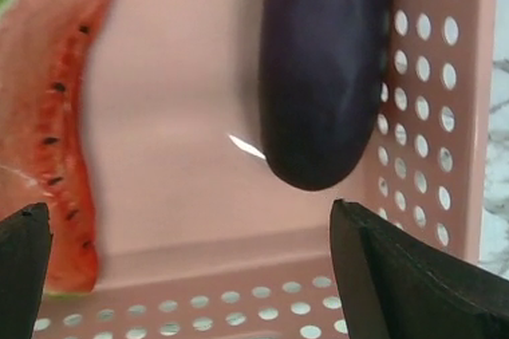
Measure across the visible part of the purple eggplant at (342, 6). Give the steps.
True span ≈ 4.6 cm
Opposite edges: (264, 1), (388, 9)
Apparent span = √((388 − 264)² + (9 − 1)²) = 124 px
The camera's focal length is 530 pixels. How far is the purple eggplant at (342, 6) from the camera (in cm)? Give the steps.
Distance from the camera = focal length × true span / apparent span = 530 × 4.6 / 124 = 19.7 cm
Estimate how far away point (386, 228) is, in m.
0.118
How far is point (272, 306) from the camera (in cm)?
23.6
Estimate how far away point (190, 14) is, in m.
0.225
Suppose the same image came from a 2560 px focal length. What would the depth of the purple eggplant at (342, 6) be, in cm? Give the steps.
Distance from the camera = focal length × true span / apparent span = 2560 × 4.6 / 124 = 95.0 cm
